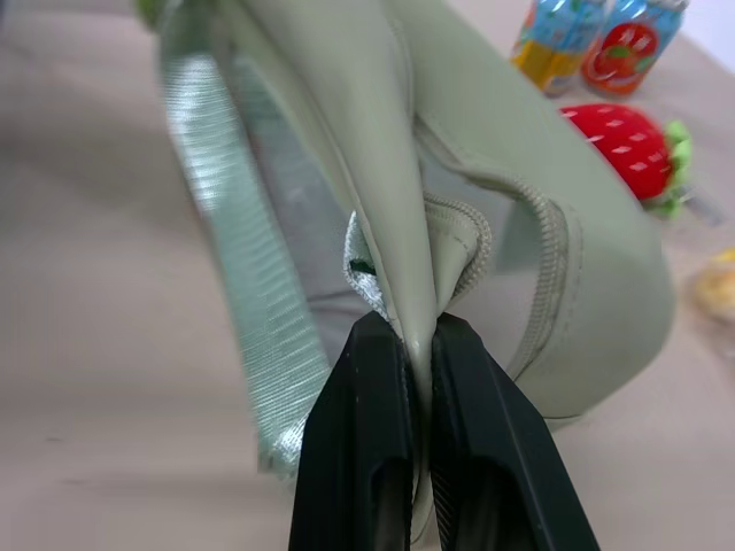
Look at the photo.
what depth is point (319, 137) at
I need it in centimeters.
10.6 centimetres
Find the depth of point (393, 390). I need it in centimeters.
6.6 centimetres
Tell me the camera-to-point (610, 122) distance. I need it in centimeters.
33.5 centimetres
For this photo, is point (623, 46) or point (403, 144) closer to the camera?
point (403, 144)
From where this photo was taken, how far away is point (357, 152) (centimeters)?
9.3 centimetres
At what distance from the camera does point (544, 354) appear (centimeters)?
9.9 centimetres
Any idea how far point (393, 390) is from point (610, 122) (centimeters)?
34.9 centimetres
